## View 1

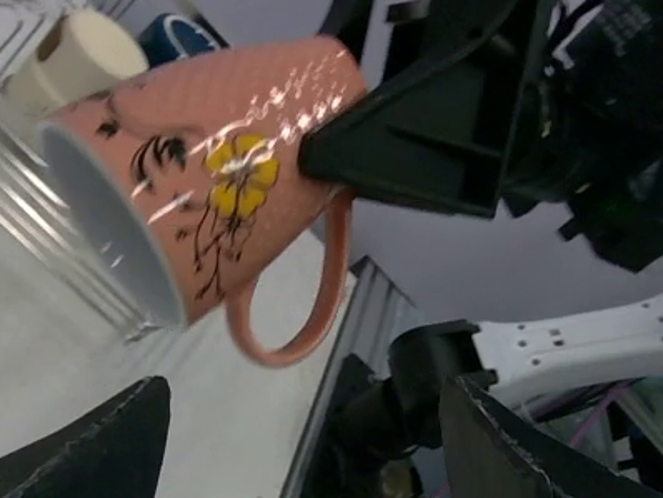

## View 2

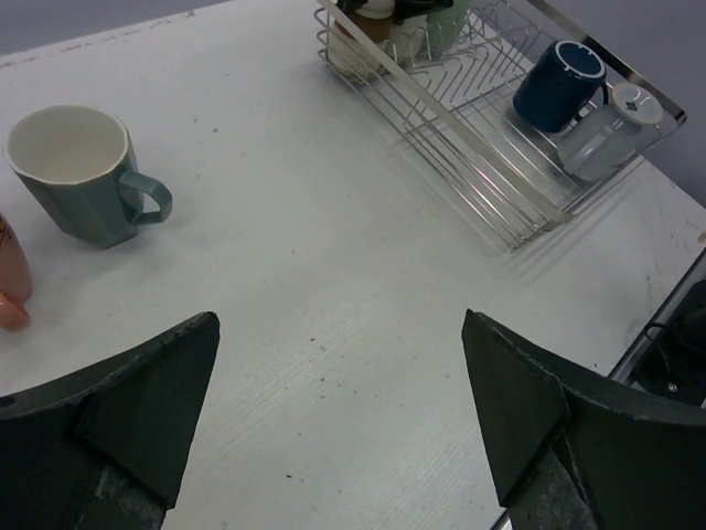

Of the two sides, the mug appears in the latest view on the left.
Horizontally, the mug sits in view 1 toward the left.
